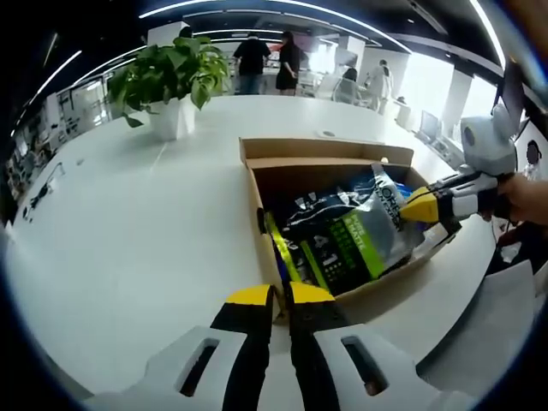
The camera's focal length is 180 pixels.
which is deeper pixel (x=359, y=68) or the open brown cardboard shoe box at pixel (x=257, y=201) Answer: pixel (x=359, y=68)
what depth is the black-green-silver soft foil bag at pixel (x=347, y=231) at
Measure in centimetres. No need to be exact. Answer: 18
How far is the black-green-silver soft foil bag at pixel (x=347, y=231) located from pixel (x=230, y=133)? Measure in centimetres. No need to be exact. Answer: 43
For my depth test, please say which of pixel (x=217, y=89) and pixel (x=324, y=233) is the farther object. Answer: pixel (x=217, y=89)
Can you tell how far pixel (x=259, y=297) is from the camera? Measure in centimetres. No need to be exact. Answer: 9
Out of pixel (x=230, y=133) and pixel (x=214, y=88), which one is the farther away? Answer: pixel (x=230, y=133)
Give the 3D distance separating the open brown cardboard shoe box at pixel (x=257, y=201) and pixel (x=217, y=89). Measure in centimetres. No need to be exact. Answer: 46
